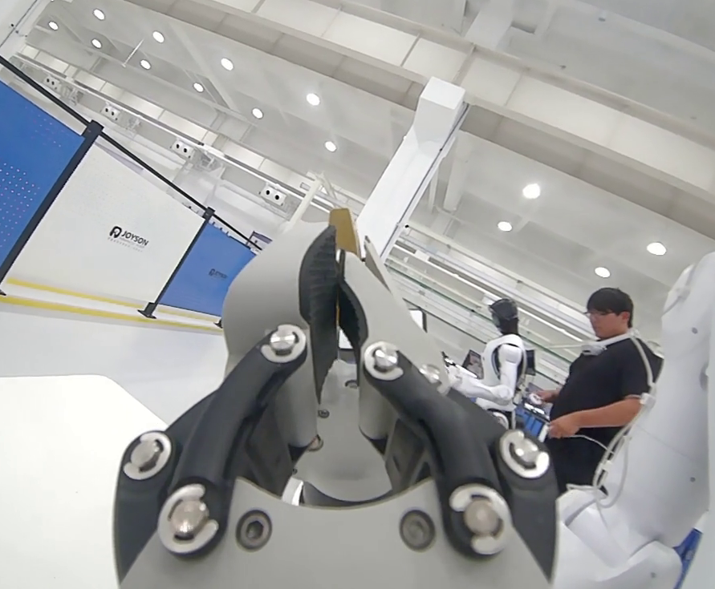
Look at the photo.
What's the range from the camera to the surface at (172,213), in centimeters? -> 305.6
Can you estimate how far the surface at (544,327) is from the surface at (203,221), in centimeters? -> 806.6
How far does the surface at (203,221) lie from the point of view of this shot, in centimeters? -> 345.9
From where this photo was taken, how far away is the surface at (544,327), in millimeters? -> 8947
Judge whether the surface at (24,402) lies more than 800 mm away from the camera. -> No.
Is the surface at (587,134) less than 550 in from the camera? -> Yes.
